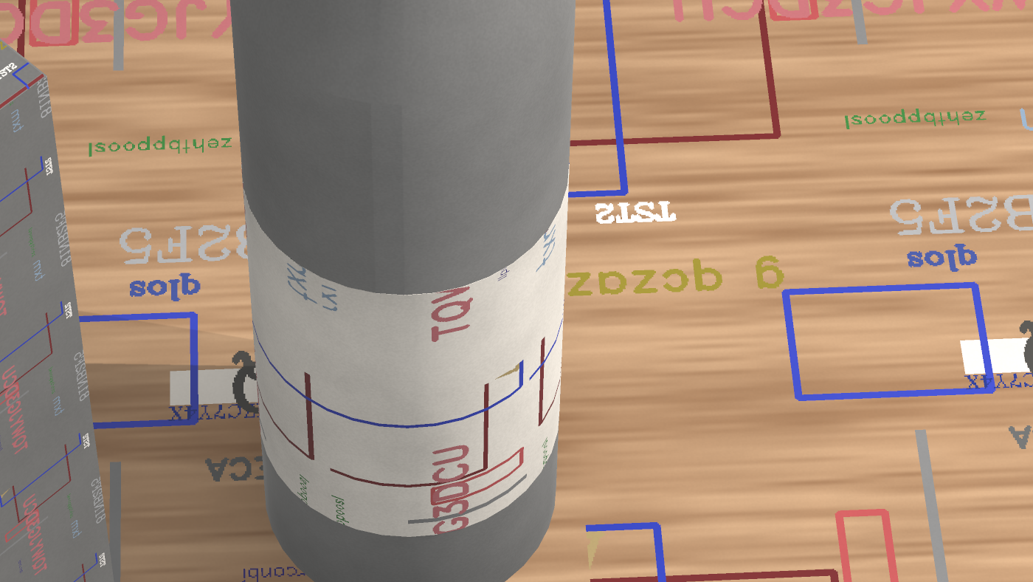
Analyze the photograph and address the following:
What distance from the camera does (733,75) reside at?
1232 mm

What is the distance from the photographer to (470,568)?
1095 mm

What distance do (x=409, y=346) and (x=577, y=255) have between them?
19.4 centimetres

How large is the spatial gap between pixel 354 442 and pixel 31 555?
4.16 inches

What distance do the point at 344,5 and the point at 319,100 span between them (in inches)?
1.07

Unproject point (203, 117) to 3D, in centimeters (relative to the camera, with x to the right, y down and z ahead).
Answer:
(-10.2, -5.6, 121.8)

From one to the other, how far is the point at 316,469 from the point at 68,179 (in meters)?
0.186

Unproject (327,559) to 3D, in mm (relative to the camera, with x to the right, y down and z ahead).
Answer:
(-55, 78, 1096)

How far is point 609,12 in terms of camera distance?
1.247 m

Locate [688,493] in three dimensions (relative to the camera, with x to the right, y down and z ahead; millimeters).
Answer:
(52, 61, 1132)

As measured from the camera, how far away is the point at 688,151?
1.212 meters

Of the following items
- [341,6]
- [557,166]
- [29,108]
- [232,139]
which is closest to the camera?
[29,108]

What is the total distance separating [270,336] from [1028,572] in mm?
247

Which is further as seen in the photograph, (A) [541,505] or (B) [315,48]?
(A) [541,505]

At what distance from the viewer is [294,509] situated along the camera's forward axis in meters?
1.090

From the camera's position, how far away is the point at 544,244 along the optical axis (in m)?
0.999

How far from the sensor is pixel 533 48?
3.047 ft

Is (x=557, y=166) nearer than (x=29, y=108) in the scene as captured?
No

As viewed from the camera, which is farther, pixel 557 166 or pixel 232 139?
pixel 232 139

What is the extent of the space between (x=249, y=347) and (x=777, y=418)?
0.165m

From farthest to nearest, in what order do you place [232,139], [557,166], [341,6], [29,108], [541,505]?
1. [232,139]
2. [541,505]
3. [557,166]
4. [341,6]
5. [29,108]

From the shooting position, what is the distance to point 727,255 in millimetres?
1187

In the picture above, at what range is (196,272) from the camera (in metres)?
1.180
